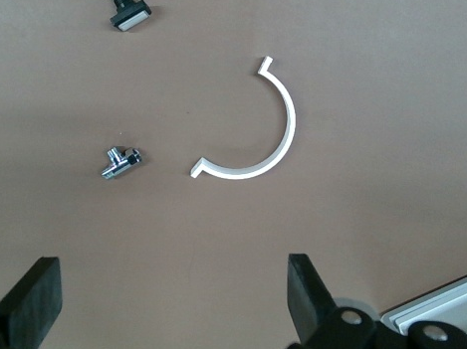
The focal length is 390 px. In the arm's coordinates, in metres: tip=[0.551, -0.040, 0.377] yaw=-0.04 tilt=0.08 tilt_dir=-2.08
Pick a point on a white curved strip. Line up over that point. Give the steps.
White curved strip: at (204, 164)
Where the gripper would land: (203, 118)
Offset right in the image ≈ 0.000 m
Offset up in the image ≈ -0.062 m
Image right, in the arm's axes = (cos(yaw), sin(yaw)) = (cos(-0.04), sin(-0.04)) = (0.999, -0.040)
Image up, in the arm's axes = (-sin(yaw), cos(yaw)) = (0.040, 0.999)
Move = offset right × image right + offset up × image up = 0.000 × (0.999, -0.040) + (-0.062) × (0.040, 0.999) = (-0.002, -0.062) m
New position = tip + move = (0.551, -0.040) + (-0.002, -0.062) = (0.549, -0.102) m
Length of the move = √((-0.002)² + (-0.062)²) = 0.062 m
Lined up to begin with (within 0.02 m)? 0.062 ≥ 0.02, so no
